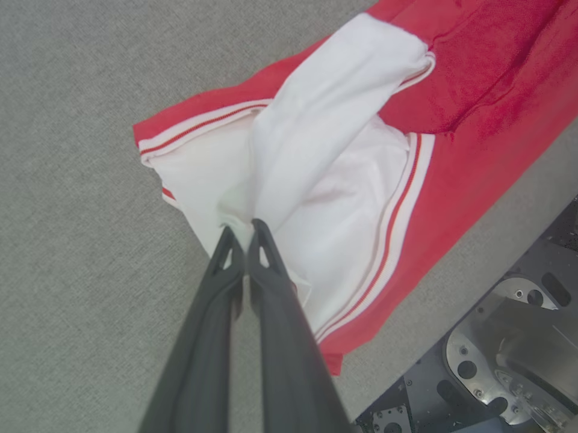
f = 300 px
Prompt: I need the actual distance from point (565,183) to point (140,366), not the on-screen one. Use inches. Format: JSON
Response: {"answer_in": 14.0}

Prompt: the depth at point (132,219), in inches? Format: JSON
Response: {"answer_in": 7.7}

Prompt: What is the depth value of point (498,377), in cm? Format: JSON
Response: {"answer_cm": 44.3}

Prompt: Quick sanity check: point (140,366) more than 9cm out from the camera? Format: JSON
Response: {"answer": true}

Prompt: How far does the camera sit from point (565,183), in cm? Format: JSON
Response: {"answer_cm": 25.0}

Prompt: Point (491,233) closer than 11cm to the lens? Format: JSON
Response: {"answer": false}

